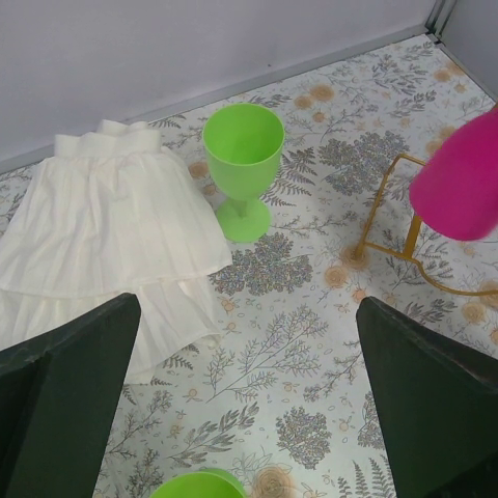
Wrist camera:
Width across the lime green goblet, please.
[A] 44.4 centimeters [B] 6.8 centimeters [C] 12.7 centimeters [D] 23.7 centimeters
B
Camera-to-lime green goblet range?
[A] 44.9 centimeters [B] 94.9 centimeters [C] 200.6 centimeters
A
What's the length of the vector from the white cloth @ x=113, y=220 to the lime green goblet @ x=243, y=134?
[A] 42.7 centimeters [B] 27.9 centimeters [C] 18.3 centimeters
C
